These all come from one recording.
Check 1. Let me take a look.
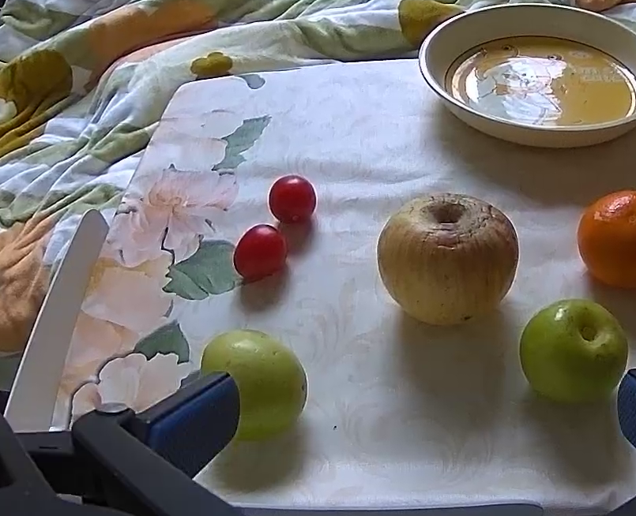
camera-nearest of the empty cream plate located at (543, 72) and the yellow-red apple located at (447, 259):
the yellow-red apple
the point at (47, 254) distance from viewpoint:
27.3 in
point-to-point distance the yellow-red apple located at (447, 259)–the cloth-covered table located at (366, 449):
3.9 in
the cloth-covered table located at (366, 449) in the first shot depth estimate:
10.6 in
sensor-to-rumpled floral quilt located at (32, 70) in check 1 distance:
36.3 in
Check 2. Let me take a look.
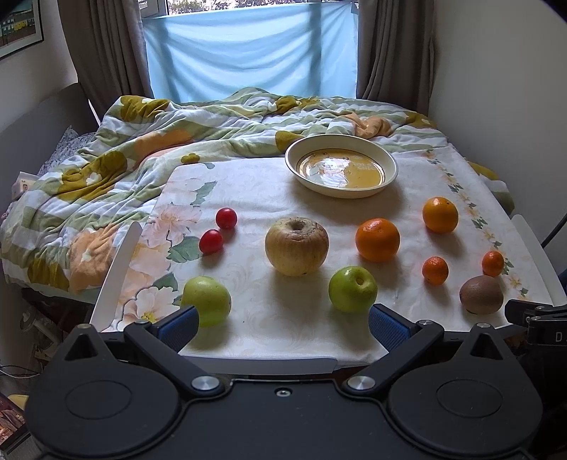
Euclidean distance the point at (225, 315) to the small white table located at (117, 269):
6.3 in
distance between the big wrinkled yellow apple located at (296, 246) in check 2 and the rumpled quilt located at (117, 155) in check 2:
36.2 in
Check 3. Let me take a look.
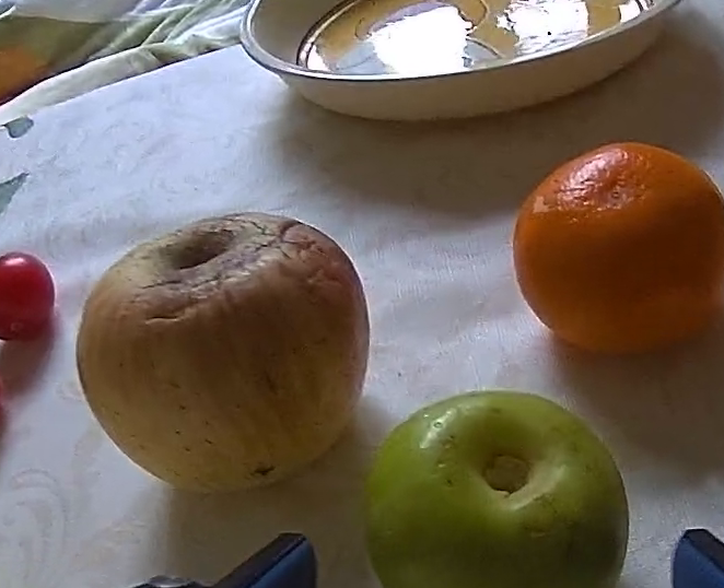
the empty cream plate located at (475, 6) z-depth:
14.2 in
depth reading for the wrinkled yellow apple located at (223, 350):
6.4 in
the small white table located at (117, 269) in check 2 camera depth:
11.4 in
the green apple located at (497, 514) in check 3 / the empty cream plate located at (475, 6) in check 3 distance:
11.4 in
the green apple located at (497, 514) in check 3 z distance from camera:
5.0 in
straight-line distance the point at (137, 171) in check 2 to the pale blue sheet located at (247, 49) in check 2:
39.7 in
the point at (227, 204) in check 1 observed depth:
15.8 in
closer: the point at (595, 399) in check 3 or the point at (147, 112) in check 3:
the point at (595, 399) in check 3
